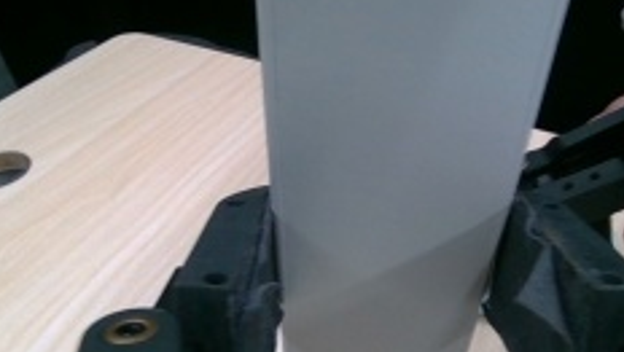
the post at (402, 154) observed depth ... 8.6 cm
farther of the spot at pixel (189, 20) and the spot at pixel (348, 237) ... the spot at pixel (189, 20)
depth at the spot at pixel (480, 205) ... 9.1 cm
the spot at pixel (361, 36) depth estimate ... 7.7 cm
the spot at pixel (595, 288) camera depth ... 6.9 cm
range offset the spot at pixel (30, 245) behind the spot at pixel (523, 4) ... 32.6 cm
